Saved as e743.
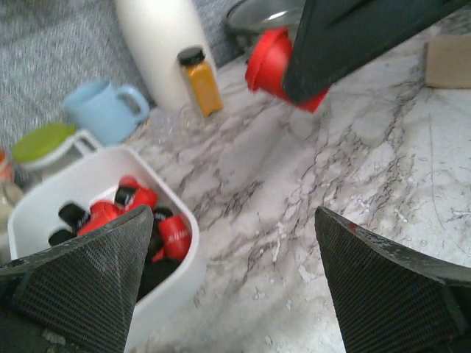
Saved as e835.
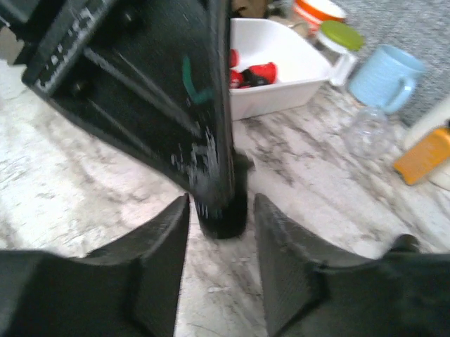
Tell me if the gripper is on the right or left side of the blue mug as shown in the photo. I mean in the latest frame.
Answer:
left
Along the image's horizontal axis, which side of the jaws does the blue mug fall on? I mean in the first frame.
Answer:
left
